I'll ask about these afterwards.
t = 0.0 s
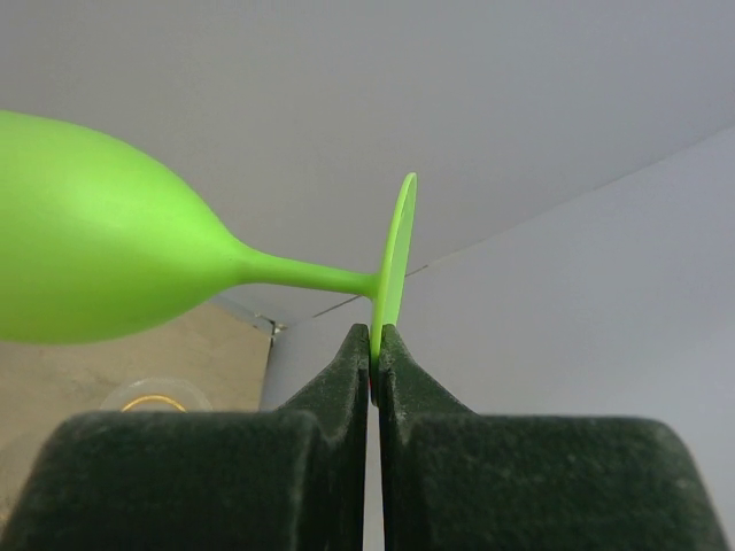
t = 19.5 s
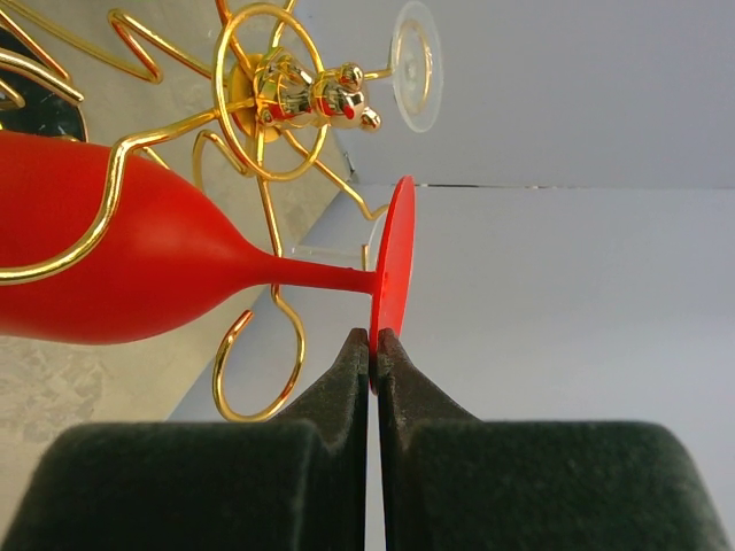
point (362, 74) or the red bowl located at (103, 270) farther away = point (362, 74)
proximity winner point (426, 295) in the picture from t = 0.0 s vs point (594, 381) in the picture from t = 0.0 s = point (594, 381) in the picture from t = 0.0 s
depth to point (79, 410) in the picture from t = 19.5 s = 41.4 cm
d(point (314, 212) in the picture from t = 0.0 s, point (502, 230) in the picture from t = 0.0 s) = 24.2 cm
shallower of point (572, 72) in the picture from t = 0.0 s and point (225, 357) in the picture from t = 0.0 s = point (572, 72) in the picture from t = 0.0 s
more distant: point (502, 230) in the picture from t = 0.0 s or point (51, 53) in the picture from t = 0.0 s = point (502, 230) in the picture from t = 0.0 s
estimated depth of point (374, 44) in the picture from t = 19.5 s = 60.5 cm
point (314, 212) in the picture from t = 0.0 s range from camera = 56.4 cm
